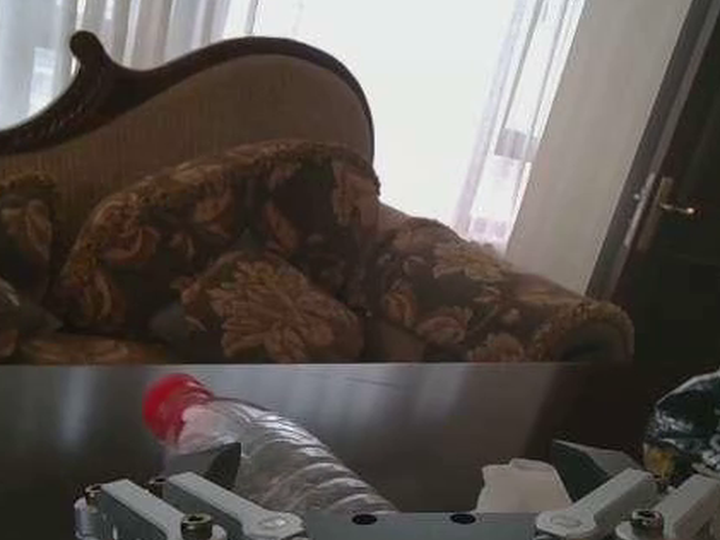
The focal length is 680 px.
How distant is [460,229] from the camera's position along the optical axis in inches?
117.40

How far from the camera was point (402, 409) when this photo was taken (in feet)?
1.548

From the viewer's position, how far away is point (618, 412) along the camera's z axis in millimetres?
562

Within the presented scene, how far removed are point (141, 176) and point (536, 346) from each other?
3.027 feet

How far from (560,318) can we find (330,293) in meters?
0.561

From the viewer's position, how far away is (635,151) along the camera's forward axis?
211.9 cm

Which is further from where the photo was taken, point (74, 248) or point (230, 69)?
point (230, 69)

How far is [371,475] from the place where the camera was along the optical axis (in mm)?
378

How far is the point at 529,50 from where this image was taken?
9.471ft

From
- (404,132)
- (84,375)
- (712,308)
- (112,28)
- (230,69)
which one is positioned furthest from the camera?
(404,132)

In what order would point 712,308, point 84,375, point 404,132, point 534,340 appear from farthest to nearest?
point 404,132 > point 712,308 > point 534,340 > point 84,375

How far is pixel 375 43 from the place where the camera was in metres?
2.484

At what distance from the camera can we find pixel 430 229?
5.403 ft

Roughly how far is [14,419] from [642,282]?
6.842 feet

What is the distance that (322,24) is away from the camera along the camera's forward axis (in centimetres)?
235.7

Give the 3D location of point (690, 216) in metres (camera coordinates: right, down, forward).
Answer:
(1.033, -0.169, 2.112)

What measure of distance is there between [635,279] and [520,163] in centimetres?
108.0

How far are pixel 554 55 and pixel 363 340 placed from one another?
2002mm

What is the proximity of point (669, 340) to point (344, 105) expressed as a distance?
1.374 metres

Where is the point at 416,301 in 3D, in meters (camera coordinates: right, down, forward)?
(0.124, 0.069, 1.475)

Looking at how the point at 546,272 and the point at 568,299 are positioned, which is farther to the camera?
the point at 546,272

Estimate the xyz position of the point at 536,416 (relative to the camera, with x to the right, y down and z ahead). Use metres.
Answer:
(0.136, 0.113, 0.517)

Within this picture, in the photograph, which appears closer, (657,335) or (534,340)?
(534,340)
